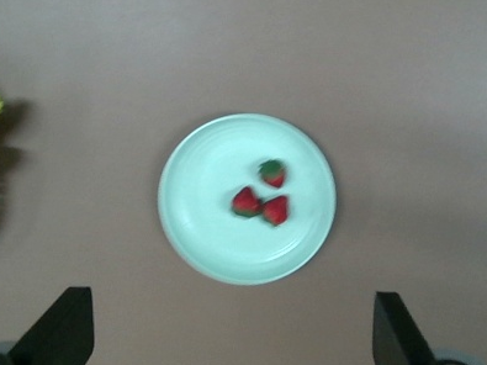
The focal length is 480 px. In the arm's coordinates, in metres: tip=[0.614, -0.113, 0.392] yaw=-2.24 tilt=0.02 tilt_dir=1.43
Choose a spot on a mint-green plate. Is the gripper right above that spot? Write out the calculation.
Mint-green plate: pixel (233, 249)
Spot straight below the gripper: (262, 158)
Gap right in the image ≈ -0.036 m
Gap up in the image ≈ -0.110 m
Image right, in the arm's axes = (cos(yaw), sin(yaw)) = (cos(-2.24), sin(-2.24)) = (-0.620, -0.784)
Image up, in the arm's axes = (-sin(yaw), cos(yaw)) = (0.784, -0.620)
Move = gap right × image right + gap up × image up = -0.036 × (-0.620, -0.784) + (-0.110) × (0.784, -0.620) = (-0.064, 0.096) m
Target = tip + move = (0.614, -0.113) + (-0.064, 0.096) = (0.550, -0.017) m
Distance to move = √((-0.064)² + 0.096²) = 0.115 m
Lined up (within 0.02 m)? 0.115 ≥ 0.02, so no
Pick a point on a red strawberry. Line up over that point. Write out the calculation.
Red strawberry: pixel (248, 206)
Spot straight below the gripper: (262, 158)
Gap right in the image ≈ -0.016 m
Gap up in the image ≈ -0.051 m
Image right, in the arm's axes = (cos(yaw), sin(yaw)) = (cos(-2.24), sin(-2.24)) = (-0.620, -0.784)
Image up, in the arm's axes = (-sin(yaw), cos(yaw)) = (0.784, -0.620)
Move = gap right × image right + gap up × image up = -0.016 × (-0.620, -0.784) + (-0.051) × (0.784, -0.620) = (-0.030, 0.044) m
Target = tip + move = (0.614, -0.113) + (-0.030, 0.044) = (0.584, -0.069) m
Distance to move = √((-0.030)² + 0.044²) = 0.053 m
Already lined up (within 0.02 m)? 0.053 ≥ 0.02, so no
